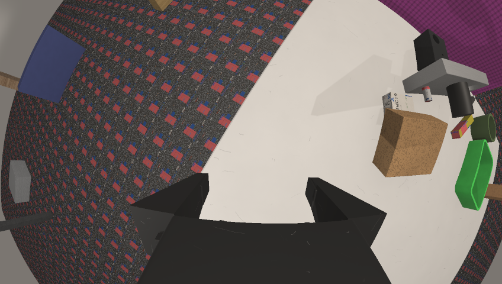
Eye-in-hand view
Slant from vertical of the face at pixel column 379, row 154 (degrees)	0
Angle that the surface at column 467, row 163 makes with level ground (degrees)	90
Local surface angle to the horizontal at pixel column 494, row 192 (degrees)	90
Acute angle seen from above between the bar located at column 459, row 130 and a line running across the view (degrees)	25
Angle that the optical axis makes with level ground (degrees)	85
